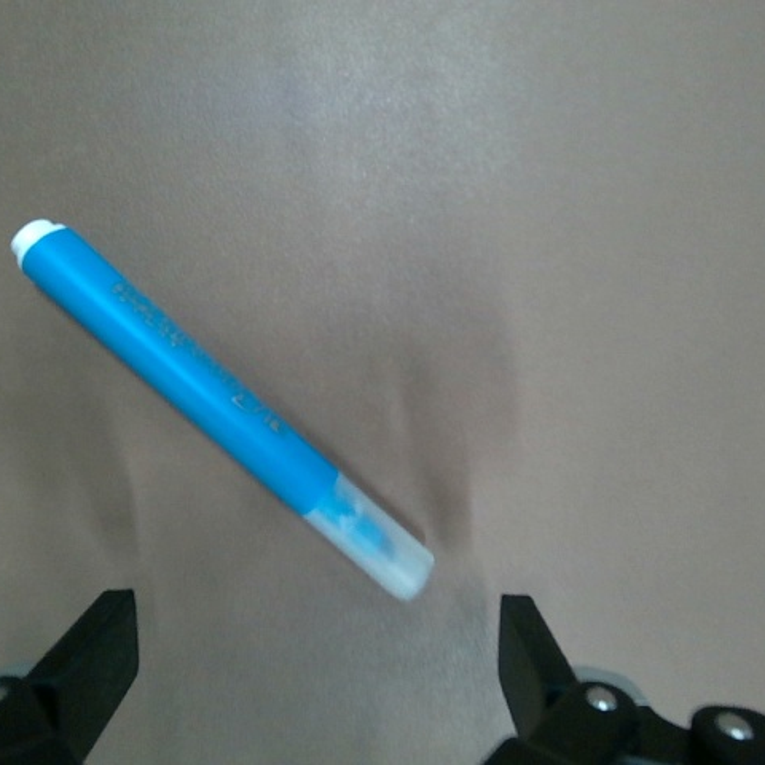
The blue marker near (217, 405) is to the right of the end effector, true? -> no
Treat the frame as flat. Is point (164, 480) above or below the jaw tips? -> above
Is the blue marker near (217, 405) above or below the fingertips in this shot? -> above
